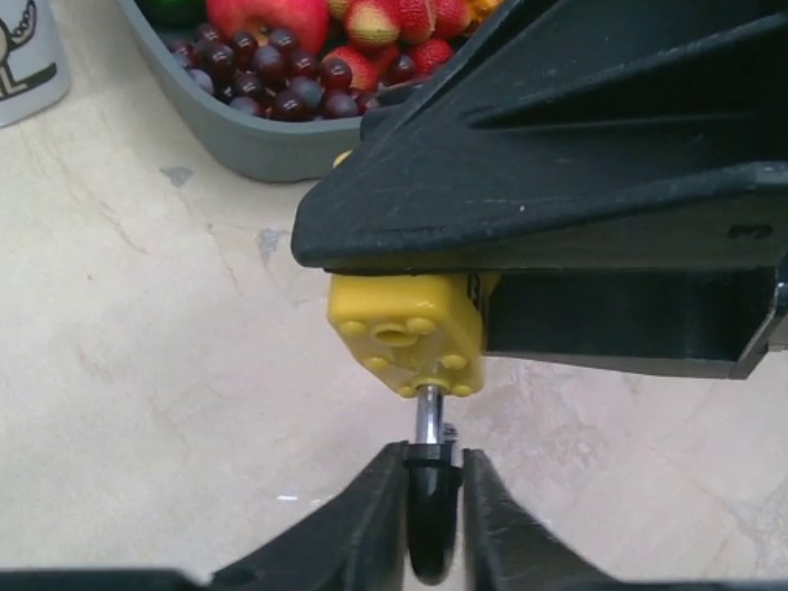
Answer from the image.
Input: How much space is there between your fingertips and the black-sleeved shackle @ x=428, y=512? Give it in m. Format: JSON
Output: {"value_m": 0.032}
Input: How big is the sideways gap from the hand to the yellow padlock @ x=407, y=335, and which way? Give it in m. Format: JSON Count right as positive.
Output: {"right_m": -0.003}
